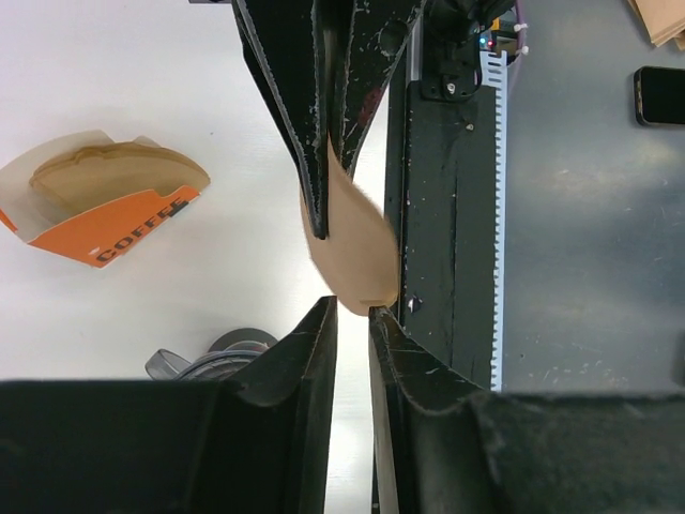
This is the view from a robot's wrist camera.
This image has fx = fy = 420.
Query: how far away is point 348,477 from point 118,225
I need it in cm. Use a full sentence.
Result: The segment joining point 118,225 and point 348,477 has a length of 36.0 cm.
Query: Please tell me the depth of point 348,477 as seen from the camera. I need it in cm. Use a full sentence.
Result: Relative to the camera, point 348,477 sits at a depth of 47.1 cm.
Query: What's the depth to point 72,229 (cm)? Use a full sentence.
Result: From the lens, point 72,229 is about 32.5 cm away.
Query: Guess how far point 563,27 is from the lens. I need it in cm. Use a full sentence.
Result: Along the camera's viewing axis, point 563,27 is 55.8 cm out.
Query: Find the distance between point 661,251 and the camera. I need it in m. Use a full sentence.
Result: From where the picture was taken, point 661,251 is about 0.568 m away.
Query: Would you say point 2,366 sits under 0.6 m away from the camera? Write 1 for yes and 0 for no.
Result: 1
